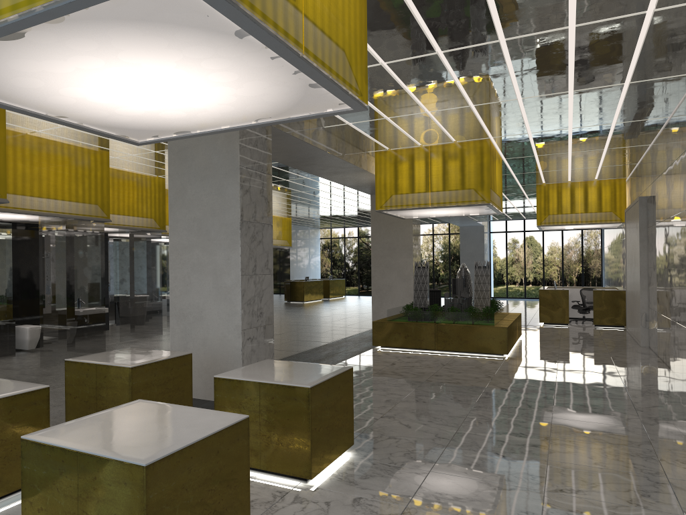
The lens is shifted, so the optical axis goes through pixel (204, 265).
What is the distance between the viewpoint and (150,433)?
4.68 meters

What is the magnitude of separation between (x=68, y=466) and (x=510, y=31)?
839cm

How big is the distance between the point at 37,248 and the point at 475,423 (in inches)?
535

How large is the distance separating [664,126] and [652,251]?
4034 millimetres

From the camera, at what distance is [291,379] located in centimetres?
685

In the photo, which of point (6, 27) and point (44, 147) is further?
point (44, 147)

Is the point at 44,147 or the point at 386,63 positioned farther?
the point at 44,147

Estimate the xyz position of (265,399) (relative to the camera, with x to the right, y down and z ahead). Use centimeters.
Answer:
(72, 157, 677)

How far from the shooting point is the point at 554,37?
8.53m

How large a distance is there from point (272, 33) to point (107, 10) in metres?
1.19

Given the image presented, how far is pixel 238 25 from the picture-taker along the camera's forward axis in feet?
12.6

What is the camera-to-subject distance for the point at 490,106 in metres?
12.2

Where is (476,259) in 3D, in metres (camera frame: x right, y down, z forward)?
(19.67, -0.46, 41.27)

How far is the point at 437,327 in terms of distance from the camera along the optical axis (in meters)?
16.4

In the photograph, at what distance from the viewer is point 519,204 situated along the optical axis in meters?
31.8

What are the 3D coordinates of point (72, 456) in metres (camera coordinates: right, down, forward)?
(-1.00, 1.44, 4.31)

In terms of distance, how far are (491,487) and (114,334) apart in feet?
54.9

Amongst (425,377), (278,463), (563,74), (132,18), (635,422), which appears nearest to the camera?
(132,18)

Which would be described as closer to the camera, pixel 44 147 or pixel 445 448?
pixel 445 448

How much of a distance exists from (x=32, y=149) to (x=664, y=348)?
16658mm

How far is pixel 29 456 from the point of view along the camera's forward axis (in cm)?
457

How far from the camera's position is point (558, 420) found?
9236 mm

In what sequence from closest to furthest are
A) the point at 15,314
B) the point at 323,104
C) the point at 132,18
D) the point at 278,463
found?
the point at 132,18, the point at 323,104, the point at 278,463, the point at 15,314
